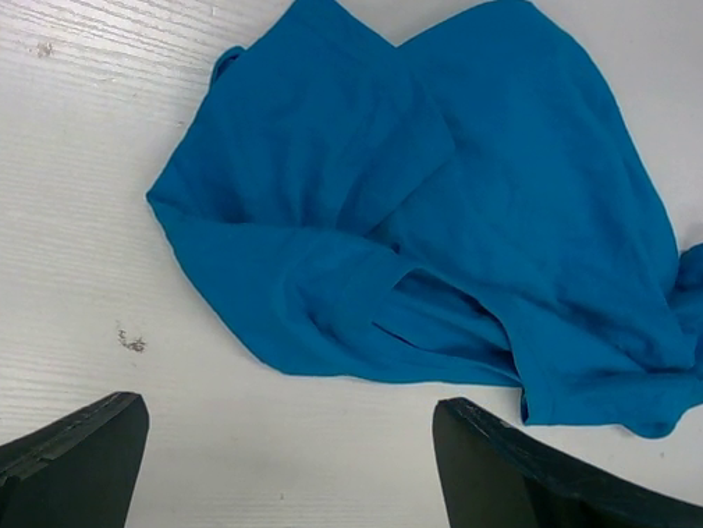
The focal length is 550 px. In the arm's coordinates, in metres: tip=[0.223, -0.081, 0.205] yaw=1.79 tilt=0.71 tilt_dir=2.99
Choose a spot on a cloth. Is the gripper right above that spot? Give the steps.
Cloth: at (432, 208)
Spot straight below the gripper: (212, 309)
Error right in the picture ≈ 0.130 m
Error up in the picture ≈ 0.054 m
Picture right, in the arm's axes = (cos(yaw), sin(yaw)) = (cos(1.79), sin(1.79)) = (-0.217, 0.976)
Picture up, in the arm's axes = (-sin(yaw), cos(yaw)) = (-0.976, -0.217)
Move = error right × picture right + error up × picture up = 0.130 × (-0.217, 0.976) + 0.054 × (-0.976, -0.217) = (-0.081, 0.115) m
New position = tip + move = (0.223, -0.081) + (-0.081, 0.115) = (0.142, 0.034) m
Length of the move = √((-0.081)² + 0.115²) = 0.141 m
Lined up (within 0.02 m)? 0.141 ≥ 0.02, so no
